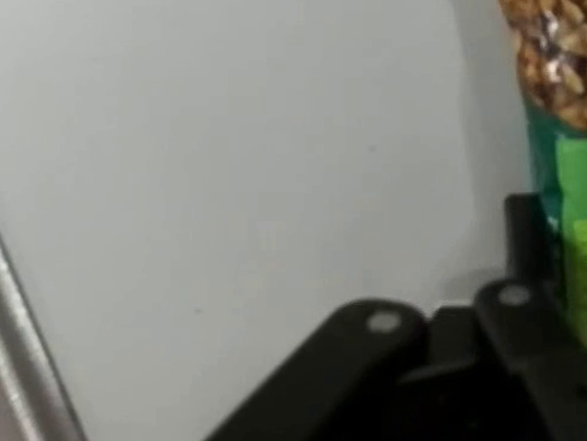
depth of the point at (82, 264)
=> Around 196 millimetres.
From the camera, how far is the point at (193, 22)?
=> Estimated at 176 millimetres.
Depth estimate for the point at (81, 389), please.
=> I'd say 204 millimetres.
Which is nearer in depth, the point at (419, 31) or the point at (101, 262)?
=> The point at (419, 31) is nearer.
